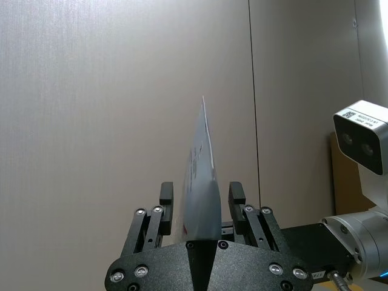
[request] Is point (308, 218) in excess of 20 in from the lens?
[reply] Yes.
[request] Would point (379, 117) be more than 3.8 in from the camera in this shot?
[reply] Yes.
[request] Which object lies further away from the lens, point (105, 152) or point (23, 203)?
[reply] point (105, 152)
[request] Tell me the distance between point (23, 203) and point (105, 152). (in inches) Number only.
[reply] 5.1
